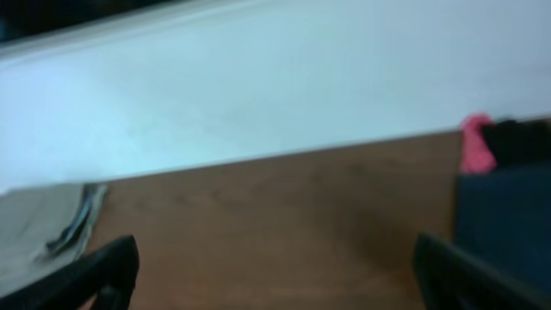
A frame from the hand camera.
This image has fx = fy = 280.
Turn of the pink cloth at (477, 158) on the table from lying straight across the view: 65°
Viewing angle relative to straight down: 48°
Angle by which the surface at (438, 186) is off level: 0°
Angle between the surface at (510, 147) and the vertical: 81°
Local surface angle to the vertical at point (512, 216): 82°
